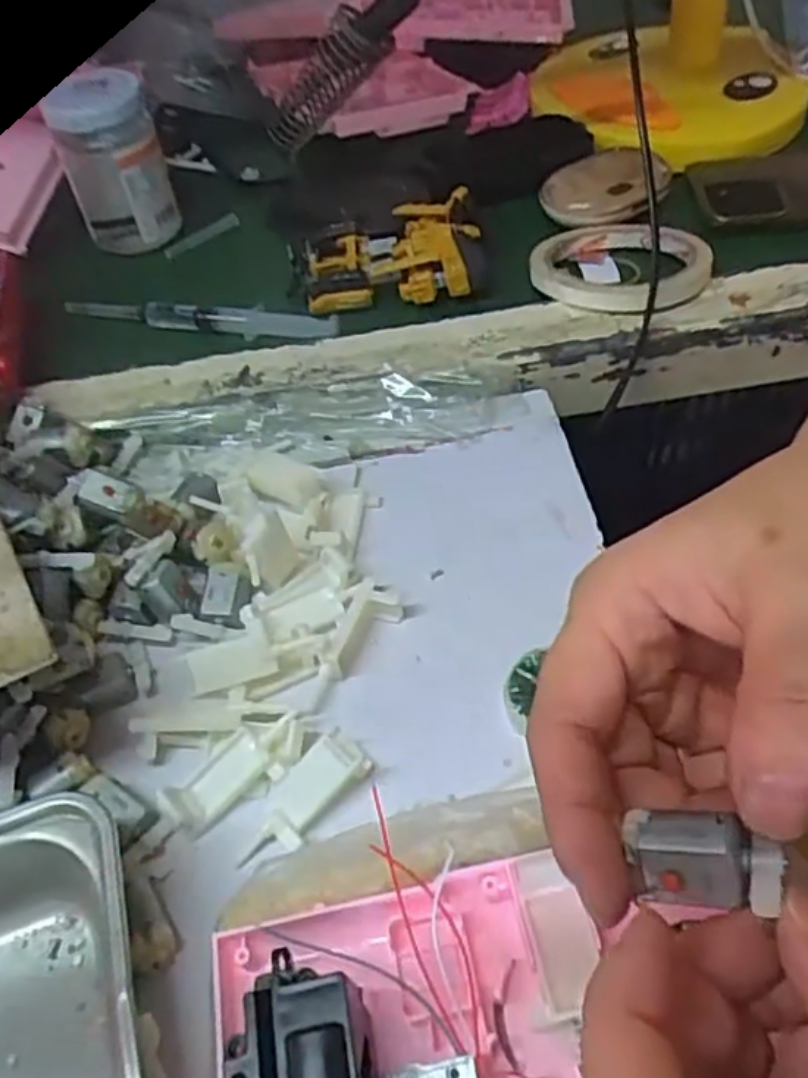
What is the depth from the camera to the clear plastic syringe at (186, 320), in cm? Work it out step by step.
Edge pixels: (66, 311), (339, 331)
Actual span across the view ≈ 16.0 cm
Span in pixels = √((339 - 66)² + (331 - 311)²) = 274 px
Focal length ≈ 840 px
Distance from the camera = focal length · actual span / span in pixels = 840 · 16.0 / 274 = 49.1 cm
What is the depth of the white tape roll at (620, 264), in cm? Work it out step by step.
Edge pixels: (528, 269), (712, 269)
Actual span across the view ≈ 10.4 cm
Span in pixels = 712 - 528 = 184 px
Distance from the camera = focal length · actual span / span in pixels = 840 · 10.4 / 184 = 47.5 cm
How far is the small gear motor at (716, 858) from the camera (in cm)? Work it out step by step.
Edge pixels: (623, 844), (788, 865)
Actual span across the view ≈ 3.6 cm
Span in pixels = √((788 - 623)² + (865 - 844)²) = 166 px
Distance from the camera = focal length · actual span / span in pixels = 840 · 3.6 / 166 = 18.2 cm
